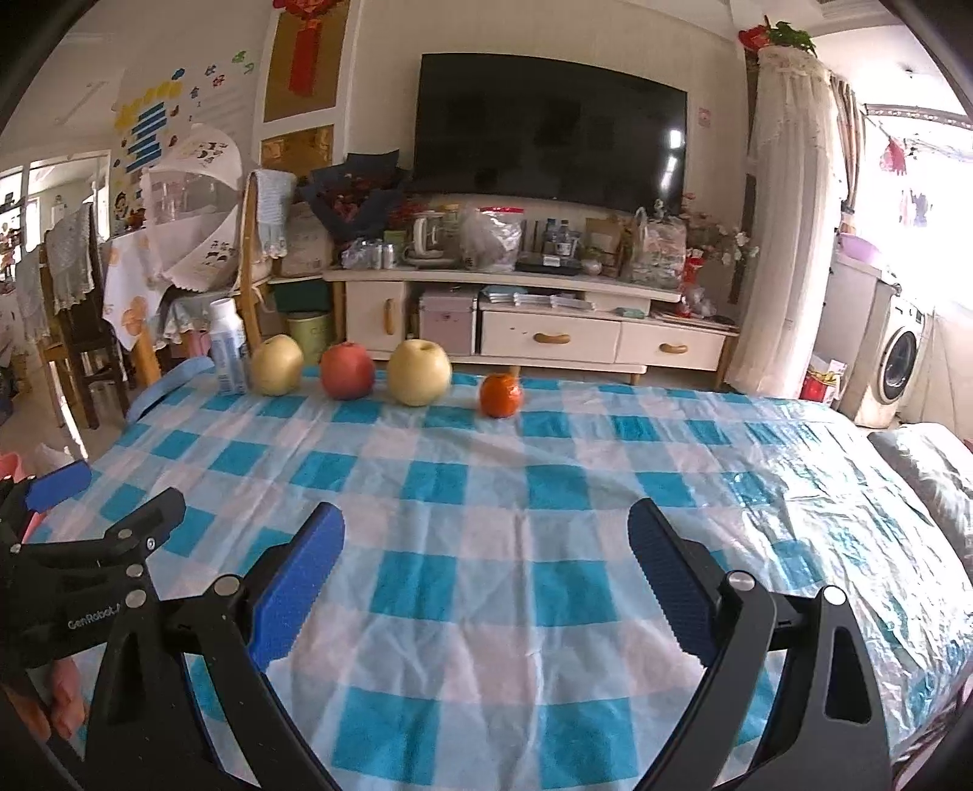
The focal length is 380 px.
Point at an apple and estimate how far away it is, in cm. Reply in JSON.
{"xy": [420, 372], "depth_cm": 42.3}
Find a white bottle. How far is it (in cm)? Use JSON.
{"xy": [228, 336], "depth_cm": 41.1}
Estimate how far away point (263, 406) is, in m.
0.426
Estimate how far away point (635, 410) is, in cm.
47.0
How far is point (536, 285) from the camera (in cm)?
137.2
